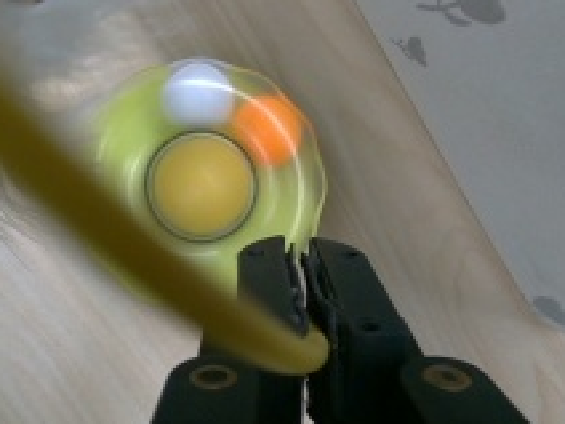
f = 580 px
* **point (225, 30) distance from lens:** 24.6 centimetres
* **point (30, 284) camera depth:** 23.5 centimetres
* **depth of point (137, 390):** 24.7 centimetres
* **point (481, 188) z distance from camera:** 24.9 centimetres
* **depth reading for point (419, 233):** 26.9 centimetres
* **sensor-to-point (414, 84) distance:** 24.5 centimetres
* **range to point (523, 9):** 16.7 centimetres
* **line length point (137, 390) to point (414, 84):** 17.6 centimetres
